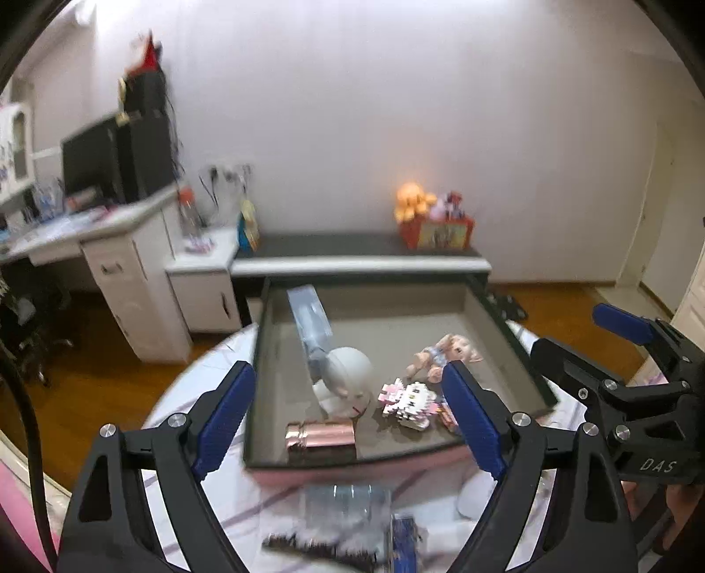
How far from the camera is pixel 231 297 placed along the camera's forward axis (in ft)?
3.43

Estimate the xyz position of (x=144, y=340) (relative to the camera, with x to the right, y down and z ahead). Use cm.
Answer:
(-89.7, 22.0, 94.6)

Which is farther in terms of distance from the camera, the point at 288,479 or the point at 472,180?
the point at 472,180

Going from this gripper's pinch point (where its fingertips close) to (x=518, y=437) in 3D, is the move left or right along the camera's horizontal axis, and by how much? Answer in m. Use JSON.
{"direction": "right", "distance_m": 0.053}

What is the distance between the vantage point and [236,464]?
7.24 inches

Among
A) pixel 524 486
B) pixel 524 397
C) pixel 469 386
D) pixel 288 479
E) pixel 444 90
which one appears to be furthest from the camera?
pixel 444 90

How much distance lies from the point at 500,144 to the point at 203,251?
154.1 centimetres

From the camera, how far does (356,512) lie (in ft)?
0.43

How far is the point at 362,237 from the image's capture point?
1.29 meters

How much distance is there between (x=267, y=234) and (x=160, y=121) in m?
0.78

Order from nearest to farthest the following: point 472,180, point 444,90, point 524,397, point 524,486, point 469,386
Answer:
point 524,486, point 469,386, point 524,397, point 444,90, point 472,180

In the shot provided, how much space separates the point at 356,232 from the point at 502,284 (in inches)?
43.49

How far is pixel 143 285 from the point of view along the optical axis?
79.9 centimetres

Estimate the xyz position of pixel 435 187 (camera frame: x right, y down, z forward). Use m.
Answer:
(0.447, -0.515, 1.246)

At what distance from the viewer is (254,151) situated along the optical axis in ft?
3.48

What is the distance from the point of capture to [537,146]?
111.0 cm

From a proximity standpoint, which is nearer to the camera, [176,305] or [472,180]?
[176,305]

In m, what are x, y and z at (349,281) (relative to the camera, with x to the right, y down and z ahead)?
(0.003, -0.011, 0.339)

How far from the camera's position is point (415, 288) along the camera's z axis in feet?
1.15

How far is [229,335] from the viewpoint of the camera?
1.20 meters

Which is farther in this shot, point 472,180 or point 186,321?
point 472,180

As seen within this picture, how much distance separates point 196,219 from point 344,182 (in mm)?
729

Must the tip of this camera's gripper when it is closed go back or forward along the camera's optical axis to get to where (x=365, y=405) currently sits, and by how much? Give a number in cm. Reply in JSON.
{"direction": "forward", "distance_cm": 9.4}

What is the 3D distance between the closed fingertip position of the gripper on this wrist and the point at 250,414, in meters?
0.10

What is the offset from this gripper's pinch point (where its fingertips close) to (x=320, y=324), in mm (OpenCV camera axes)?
(-24, -3, 122)

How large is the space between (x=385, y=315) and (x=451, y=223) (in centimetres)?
95.8

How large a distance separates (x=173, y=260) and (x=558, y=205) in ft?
7.25
